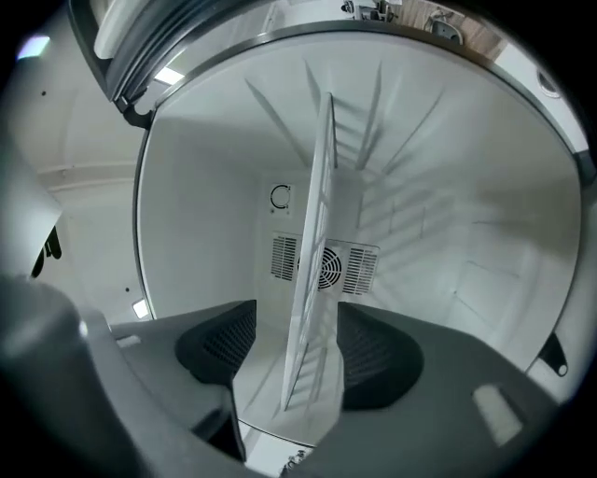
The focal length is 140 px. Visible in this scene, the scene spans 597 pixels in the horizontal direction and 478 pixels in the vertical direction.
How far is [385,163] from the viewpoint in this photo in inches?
6.21

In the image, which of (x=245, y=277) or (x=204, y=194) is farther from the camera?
(x=245, y=277)

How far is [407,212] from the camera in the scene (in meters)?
0.200

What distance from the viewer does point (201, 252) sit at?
16.5cm

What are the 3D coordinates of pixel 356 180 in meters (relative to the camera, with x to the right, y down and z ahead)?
(0.098, -0.093, 0.215)

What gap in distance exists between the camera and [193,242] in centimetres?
15.2

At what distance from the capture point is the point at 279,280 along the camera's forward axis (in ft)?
0.911

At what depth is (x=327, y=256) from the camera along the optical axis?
244 millimetres

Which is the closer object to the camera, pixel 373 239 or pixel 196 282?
pixel 196 282

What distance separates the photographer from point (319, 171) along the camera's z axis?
0.091 meters

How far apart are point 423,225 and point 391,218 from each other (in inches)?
2.35

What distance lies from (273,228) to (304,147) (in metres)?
0.158

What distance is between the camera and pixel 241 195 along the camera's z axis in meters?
0.220

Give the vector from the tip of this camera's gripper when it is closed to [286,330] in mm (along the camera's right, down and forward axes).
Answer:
(-18, 154, 174)

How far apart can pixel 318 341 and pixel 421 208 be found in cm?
32.5

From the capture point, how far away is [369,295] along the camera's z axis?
0.234m

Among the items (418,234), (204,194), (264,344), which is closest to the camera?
(204,194)

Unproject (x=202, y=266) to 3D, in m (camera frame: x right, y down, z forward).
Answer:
(-0.130, 0.041, 0.170)

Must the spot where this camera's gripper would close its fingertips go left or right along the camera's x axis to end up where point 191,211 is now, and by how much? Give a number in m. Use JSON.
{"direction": "left", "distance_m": 0.120}

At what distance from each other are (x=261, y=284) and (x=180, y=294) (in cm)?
17.1

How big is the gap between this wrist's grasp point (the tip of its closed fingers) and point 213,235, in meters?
0.145

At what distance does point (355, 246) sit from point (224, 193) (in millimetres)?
226

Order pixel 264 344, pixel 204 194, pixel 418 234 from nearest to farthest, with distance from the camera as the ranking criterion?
pixel 204 194 → pixel 418 234 → pixel 264 344

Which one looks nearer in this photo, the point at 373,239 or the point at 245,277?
the point at 373,239

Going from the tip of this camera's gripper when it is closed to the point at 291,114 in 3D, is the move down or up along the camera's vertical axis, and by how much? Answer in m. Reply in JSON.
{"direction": "up", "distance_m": 0.156}

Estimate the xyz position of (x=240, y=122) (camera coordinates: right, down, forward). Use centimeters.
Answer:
(-5.6, -11.1, 10.9)

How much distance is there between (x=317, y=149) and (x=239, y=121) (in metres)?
0.091
